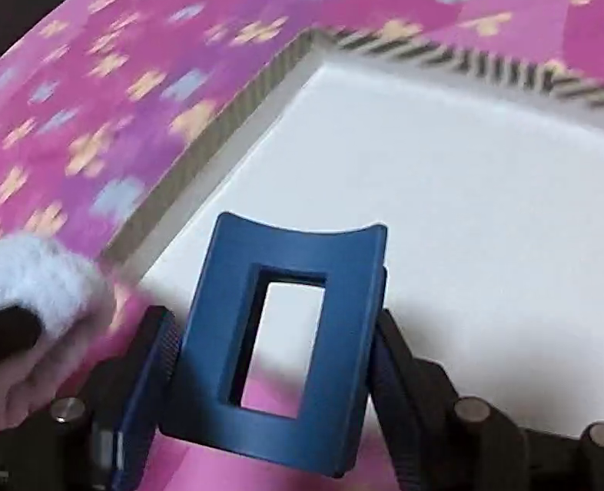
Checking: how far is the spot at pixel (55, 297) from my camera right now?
14.9 centimetres

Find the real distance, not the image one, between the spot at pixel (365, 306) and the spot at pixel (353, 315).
0.3 centimetres

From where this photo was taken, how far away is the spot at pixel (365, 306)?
10.8 centimetres

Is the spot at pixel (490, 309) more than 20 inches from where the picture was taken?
no

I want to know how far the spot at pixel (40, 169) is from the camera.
37.3 centimetres

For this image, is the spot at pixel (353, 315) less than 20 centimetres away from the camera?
yes

